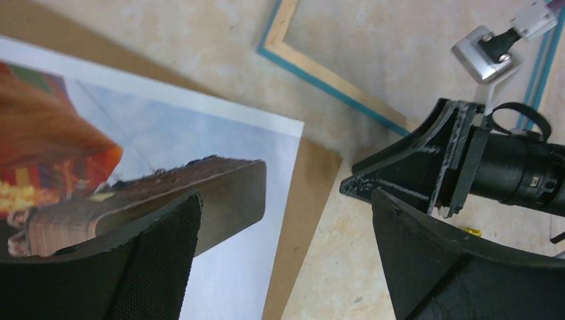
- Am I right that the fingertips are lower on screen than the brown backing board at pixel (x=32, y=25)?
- Yes.
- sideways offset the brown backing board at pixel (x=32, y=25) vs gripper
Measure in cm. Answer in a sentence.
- Laterally, the brown backing board at pixel (x=32, y=25) lies away from the gripper tips by 19.0 centimeters to the left.
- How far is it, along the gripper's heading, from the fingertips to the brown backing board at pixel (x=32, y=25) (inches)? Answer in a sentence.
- Measured along the approach axis, the fingertips are short of the brown backing board at pixel (x=32, y=25) by 5.2 inches.
